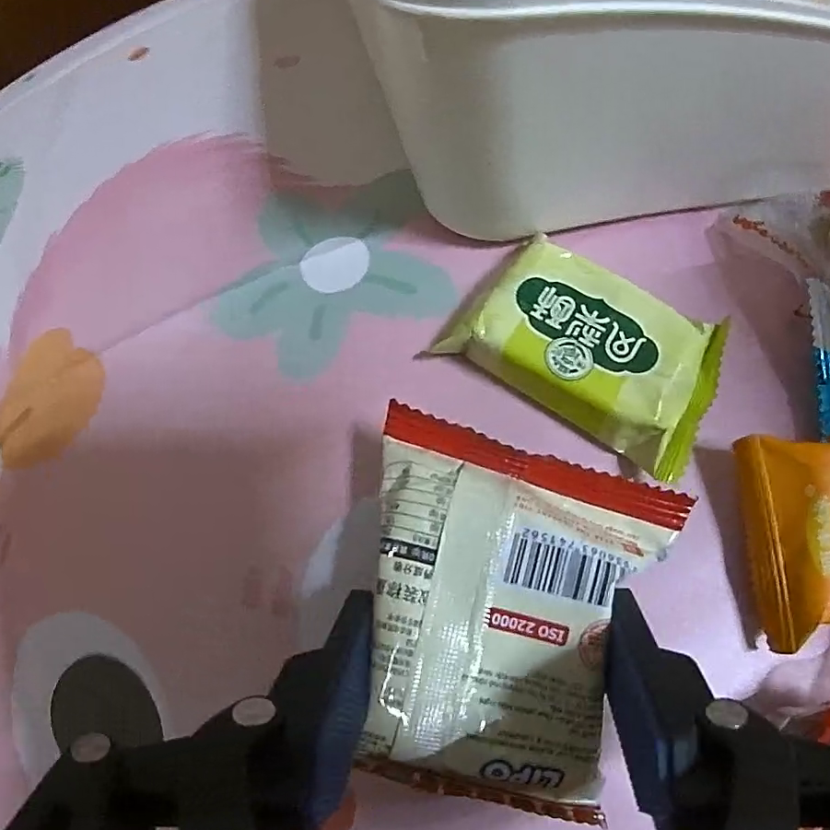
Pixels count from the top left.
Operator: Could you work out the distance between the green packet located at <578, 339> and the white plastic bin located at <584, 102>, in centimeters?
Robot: roughly 5.7cm
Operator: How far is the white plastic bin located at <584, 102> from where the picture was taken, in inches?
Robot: 4.2in or so.
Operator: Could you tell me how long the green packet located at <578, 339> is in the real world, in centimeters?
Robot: It's about 6.3cm long.
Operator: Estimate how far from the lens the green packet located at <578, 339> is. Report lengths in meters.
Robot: Approximately 0.134m.
